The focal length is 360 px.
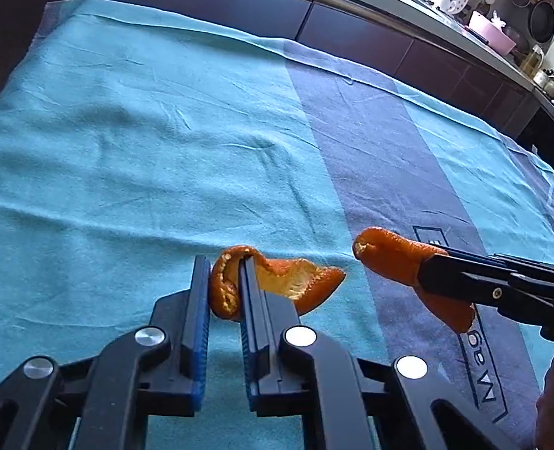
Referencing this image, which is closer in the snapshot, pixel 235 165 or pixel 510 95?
pixel 235 165

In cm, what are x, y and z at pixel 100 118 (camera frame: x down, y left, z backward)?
(-6.4, 10.7, -19.6)

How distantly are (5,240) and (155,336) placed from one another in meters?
0.10

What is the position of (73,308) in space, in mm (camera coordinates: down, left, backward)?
(37, 81, -130)

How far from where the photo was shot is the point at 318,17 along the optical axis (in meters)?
0.63

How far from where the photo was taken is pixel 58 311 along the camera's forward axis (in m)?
0.12

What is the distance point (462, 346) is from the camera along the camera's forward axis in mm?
214

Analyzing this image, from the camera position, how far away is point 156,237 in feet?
0.55

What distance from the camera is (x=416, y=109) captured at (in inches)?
17.12

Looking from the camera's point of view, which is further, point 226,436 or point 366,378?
point 226,436

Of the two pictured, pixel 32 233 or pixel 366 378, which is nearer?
pixel 366 378

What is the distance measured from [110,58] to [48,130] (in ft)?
0.33

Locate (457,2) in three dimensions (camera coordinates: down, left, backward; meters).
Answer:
(-0.975, -0.887, -1.301)

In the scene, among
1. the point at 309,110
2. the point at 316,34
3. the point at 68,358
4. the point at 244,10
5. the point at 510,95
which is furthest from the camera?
the point at 510,95

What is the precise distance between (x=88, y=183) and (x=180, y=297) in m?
0.11

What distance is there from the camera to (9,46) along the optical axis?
1.347 feet

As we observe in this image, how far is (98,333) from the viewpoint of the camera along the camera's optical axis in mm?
129

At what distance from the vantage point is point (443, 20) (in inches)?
34.78

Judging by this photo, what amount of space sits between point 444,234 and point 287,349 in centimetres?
24.9

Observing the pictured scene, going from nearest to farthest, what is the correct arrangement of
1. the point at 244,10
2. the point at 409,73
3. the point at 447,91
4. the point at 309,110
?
the point at 309,110
the point at 244,10
the point at 409,73
the point at 447,91

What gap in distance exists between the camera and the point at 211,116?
0.25m

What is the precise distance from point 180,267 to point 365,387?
0.11 m

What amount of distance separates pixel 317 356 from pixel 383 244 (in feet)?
0.29
